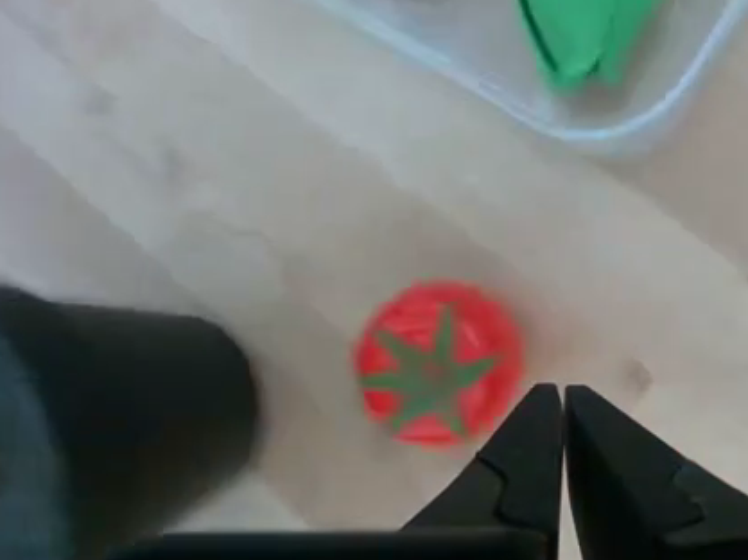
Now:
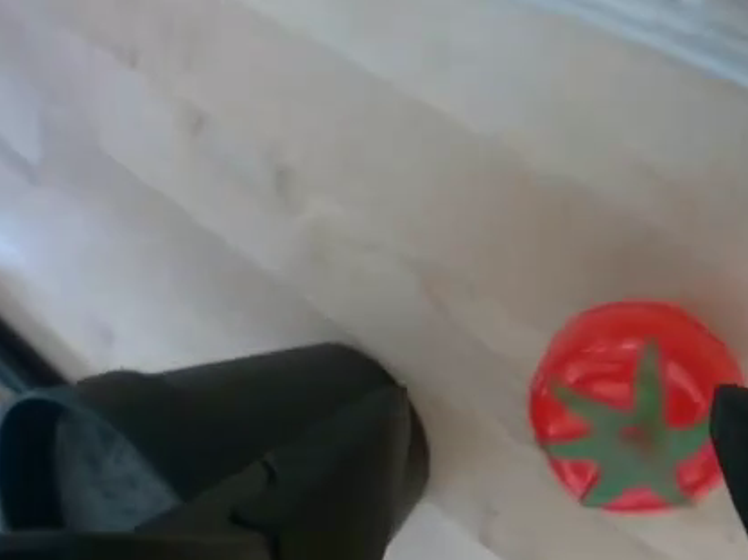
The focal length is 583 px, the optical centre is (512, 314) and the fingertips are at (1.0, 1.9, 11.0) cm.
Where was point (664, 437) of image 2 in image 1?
[454, 373]
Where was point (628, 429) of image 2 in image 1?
[428, 366]
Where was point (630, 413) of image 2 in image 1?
[430, 353]
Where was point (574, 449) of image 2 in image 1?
[386, 381]
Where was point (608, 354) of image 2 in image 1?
[421, 311]
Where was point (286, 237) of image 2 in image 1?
[167, 218]
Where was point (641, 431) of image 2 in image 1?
[437, 368]
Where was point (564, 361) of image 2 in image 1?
[387, 316]
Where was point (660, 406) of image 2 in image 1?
[452, 350]
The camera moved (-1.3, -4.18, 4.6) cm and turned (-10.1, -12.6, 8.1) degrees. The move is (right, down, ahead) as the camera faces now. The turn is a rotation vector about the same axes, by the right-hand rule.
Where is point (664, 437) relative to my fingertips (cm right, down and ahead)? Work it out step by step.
In image 1: (454, 373)
Lens distortion: small
Corrected for the turn = (454, 373) rotated by (10.1, 12.6, -8.1) degrees = (584, 268)
Disparity in y = 268 - 437 = -169 px
Pixels from centre = 268 - 314 = -46 px
Depth = (focal length × move down - pixels from centre × move ahead) / disparity = (583 × (-4.18) - (-46) × 4.6) / (-169) = (-2436.94 - (-211.6)) / (-169) = -2225.34 / (-169) = 13.2 cm
Right of the camera = (x - centre x) × depth / focal length = (664 - 512) × 13.2 / 583 = 3.4 cm
Down from the camera = (y - centre y) × depth / focal length = (437 - 314) × 13.2 / 583 = 2.8 cm
Offset = (right, down, depth) - fingertips = (3.4, 2.8, 13.2) - (1.0, 1.9, 11.0) = (2.4, 0.9, 2.2) cm
Is that point where the fingertips would close? no
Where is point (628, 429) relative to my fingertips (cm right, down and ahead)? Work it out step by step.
In image 1: (428, 366)
Lens distortion: small
Corrected for the turn = (428, 366) rotated by (10.1, 12.6, -8.1) degrees = (558, 265)
Disparity in y = 265 - 429 = -164 px
Pixels from centre = 265 - 314 = -49 px
Depth = (focal length × move down - pixels from centre × move ahead) / disparity = (583 × (-4.18) - (-49) × 4.6) / (-164) = (-2436.94 - (-225.4)) / (-164) = -2211.54 / (-164) = 13.5 cm
Right of the camera = (x - centre x) × depth / focal length = (628 - 512) × 13.5 / 583 = 2.7 cm
Down from the camera = (y - centre y) × depth / focal length = (429 - 314) × 13.5 / 583 = 2.7 cm
Offset = (right, down, depth) - fingertips = (2.7, 2.7, 13.5) - (1.0, 1.9, 11.0) = (1.7, 0.8, 2.5) cm
Is that point where the fingertips would close? no
